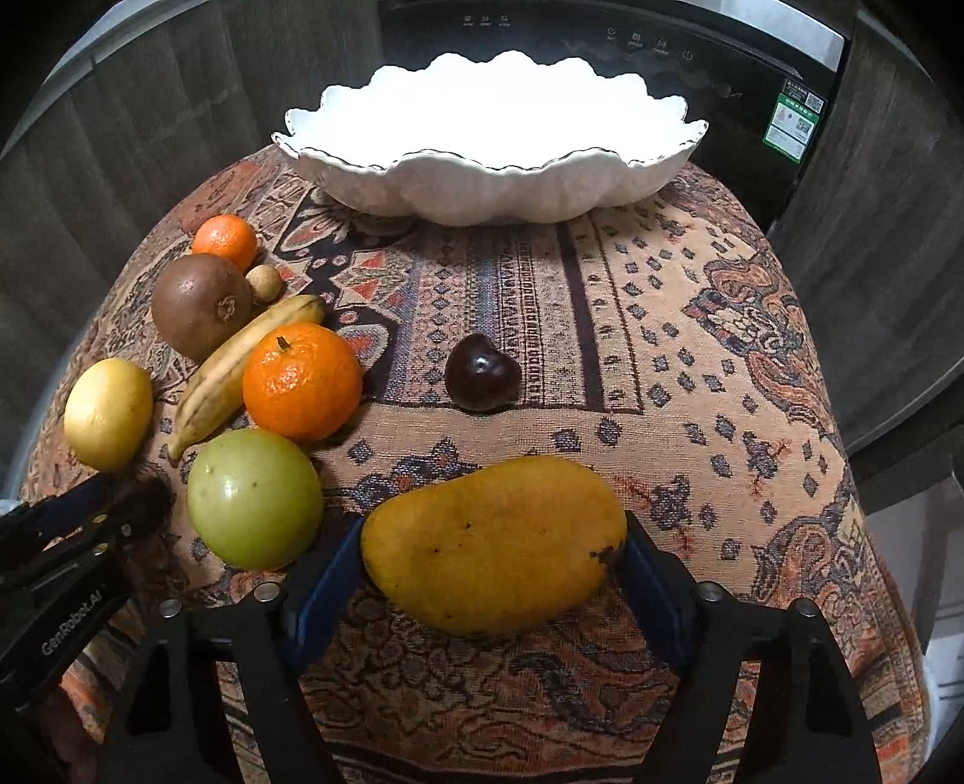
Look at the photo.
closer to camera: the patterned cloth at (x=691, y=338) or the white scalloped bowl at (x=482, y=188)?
white scalloped bowl
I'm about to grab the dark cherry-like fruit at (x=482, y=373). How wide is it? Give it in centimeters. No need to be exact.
3
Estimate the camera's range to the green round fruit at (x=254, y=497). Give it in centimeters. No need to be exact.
9
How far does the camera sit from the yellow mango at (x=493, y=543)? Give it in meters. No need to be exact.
0.09
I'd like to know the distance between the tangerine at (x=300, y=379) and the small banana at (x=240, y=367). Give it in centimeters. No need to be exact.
5
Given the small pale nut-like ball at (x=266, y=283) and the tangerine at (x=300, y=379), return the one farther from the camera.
small pale nut-like ball
